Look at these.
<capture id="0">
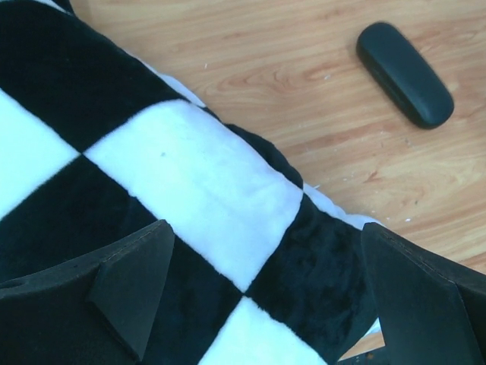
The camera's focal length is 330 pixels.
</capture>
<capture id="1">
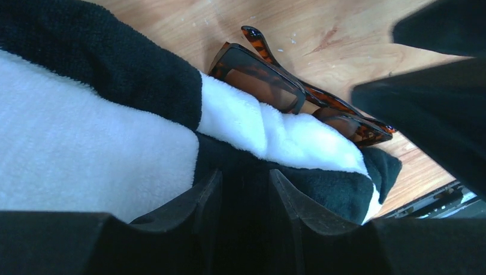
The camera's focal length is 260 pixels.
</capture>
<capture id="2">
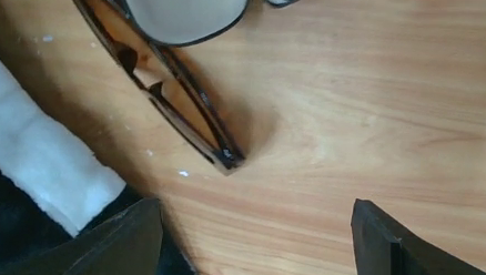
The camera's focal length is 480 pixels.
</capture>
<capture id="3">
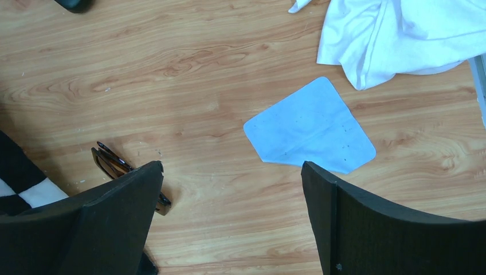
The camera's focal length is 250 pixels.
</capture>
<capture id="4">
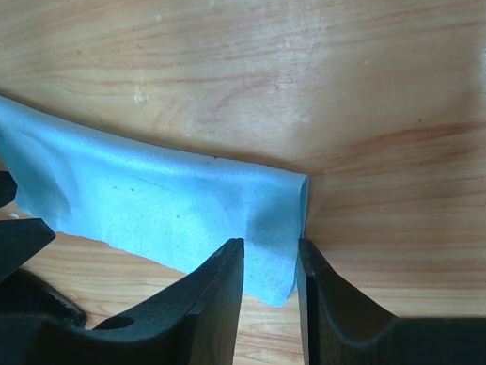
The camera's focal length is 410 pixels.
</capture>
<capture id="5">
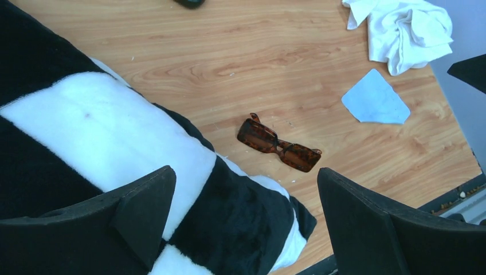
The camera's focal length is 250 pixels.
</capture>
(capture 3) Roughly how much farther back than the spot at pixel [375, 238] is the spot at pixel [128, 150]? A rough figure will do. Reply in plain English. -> The spot at pixel [128, 150] is farther by 32 cm.
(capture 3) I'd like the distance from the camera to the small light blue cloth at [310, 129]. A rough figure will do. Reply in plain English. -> Somewhere near 35 cm.
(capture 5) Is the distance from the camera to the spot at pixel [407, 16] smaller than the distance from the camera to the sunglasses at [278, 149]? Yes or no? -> No.
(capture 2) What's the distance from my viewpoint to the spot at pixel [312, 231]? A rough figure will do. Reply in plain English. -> Roughly 27 cm from the viewpoint.
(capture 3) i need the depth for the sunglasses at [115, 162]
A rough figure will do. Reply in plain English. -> Somewhere near 37 cm.
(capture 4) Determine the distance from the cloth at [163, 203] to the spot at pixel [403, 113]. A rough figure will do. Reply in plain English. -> The distance is about 10 cm.
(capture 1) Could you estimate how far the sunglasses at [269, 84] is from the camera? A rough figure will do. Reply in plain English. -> I'd estimate 17 cm.
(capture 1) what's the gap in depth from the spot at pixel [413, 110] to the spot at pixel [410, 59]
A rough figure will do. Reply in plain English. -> 10 cm more distance.
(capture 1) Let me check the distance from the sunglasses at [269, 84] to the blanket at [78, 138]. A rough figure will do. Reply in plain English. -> 11 cm
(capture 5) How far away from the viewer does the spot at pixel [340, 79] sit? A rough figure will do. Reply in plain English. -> I'd say 52 cm.
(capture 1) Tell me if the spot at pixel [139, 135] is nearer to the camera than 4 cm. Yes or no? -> No.
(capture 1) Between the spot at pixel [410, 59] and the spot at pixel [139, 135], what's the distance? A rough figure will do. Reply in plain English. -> That's roughly 22 cm.
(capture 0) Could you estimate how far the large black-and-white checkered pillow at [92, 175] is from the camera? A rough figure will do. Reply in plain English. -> The large black-and-white checkered pillow at [92, 175] sits about 23 cm away.
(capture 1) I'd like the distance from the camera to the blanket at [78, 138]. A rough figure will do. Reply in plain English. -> Depth: 9 cm.
